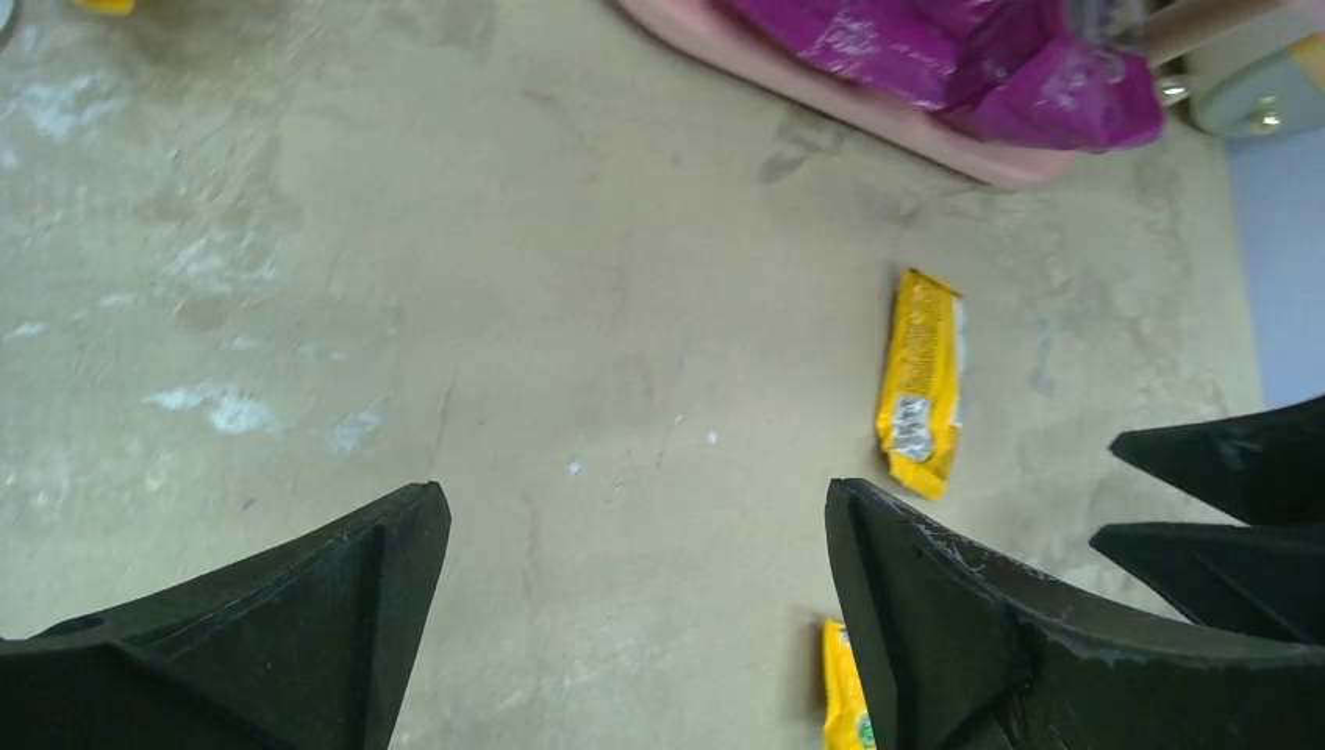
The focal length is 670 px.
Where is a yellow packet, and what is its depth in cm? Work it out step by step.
Position in the image: (917, 422)
Opposite edges: (908, 487), (941, 282)
Size in pixels = √((941 - 908)² + (487 - 282)²) = 208 px
Actual size ≈ 11.7 cm
Depth = focal length × actual size / size in pixels = 670 × 11.7 / 208 = 37.7 cm
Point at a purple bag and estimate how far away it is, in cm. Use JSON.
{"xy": [1014, 71], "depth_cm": 32.9}
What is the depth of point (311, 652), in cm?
9.2
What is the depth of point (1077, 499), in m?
0.464
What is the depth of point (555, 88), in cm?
30.0
